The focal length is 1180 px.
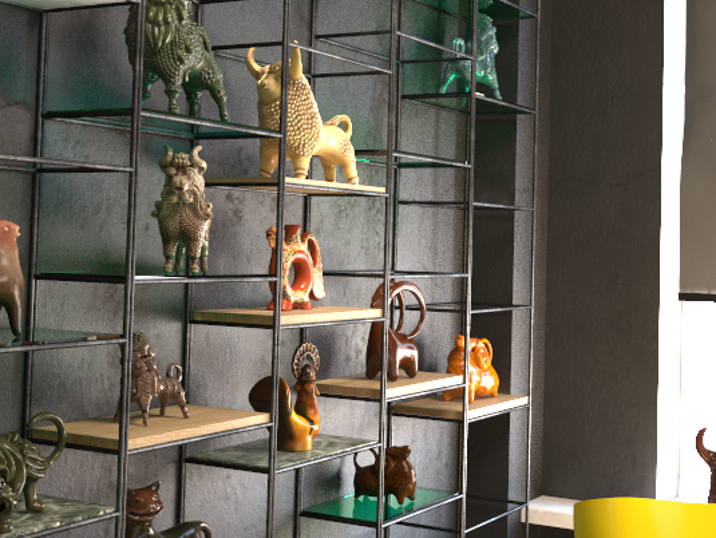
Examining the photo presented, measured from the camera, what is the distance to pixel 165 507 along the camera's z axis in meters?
2.91

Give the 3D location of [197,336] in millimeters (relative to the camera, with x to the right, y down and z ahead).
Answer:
(-395, 165, 2981)

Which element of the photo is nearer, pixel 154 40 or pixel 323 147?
pixel 154 40

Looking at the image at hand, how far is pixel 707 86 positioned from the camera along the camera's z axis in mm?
4063

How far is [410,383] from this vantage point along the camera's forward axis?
11.2 feet

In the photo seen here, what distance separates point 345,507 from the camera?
11.2 ft

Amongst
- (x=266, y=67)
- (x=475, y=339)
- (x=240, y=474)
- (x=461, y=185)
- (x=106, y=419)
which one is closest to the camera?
(x=106, y=419)

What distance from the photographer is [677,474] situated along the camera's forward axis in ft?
14.4

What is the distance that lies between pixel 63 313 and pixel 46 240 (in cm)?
17

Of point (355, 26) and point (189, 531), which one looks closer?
point (189, 531)

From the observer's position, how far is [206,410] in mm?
2838

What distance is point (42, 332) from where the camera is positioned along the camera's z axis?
7.81 ft

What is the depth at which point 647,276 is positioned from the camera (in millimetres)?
4183

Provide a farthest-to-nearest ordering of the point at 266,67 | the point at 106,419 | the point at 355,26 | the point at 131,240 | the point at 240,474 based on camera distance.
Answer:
the point at 355,26
the point at 240,474
the point at 266,67
the point at 106,419
the point at 131,240

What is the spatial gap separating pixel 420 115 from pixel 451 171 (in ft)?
0.95

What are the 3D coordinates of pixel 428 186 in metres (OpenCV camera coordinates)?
(0.24, -0.28, 3.97)

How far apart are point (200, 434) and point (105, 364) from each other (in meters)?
0.29

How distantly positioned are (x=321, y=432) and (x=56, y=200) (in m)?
1.22

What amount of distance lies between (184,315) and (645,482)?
2.02 metres

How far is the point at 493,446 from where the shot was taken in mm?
4186

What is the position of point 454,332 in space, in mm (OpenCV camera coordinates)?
(339, 222, 4168)

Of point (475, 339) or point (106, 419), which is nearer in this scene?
point (106, 419)

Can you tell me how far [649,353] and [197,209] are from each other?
7.09 ft
